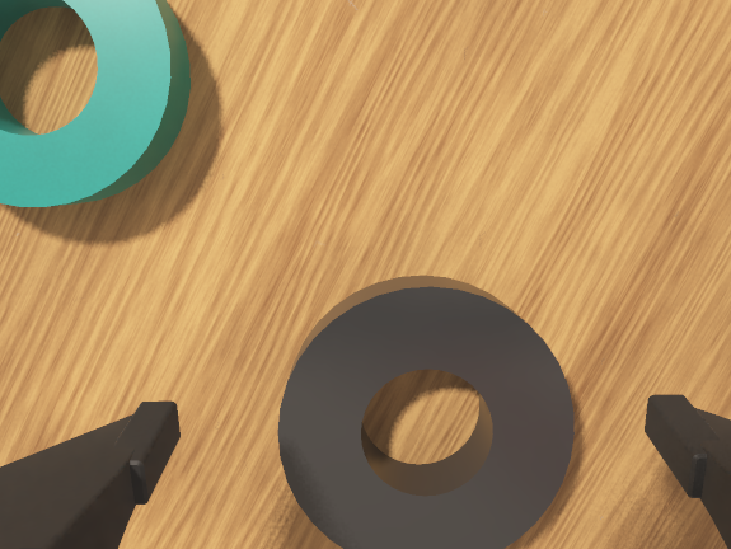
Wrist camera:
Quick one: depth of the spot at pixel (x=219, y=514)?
About 19.2 centimeters
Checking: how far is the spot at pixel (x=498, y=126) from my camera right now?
About 17.9 centimeters
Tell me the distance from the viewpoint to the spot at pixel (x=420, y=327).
About 16.6 centimeters
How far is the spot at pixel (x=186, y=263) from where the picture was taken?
About 18.3 centimeters
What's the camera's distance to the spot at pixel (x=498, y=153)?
About 18.0 centimeters
